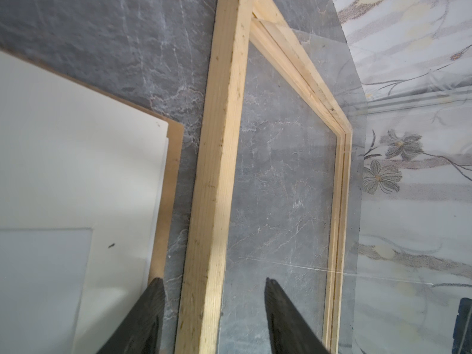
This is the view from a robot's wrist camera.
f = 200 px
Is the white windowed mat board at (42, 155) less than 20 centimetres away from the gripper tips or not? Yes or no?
yes

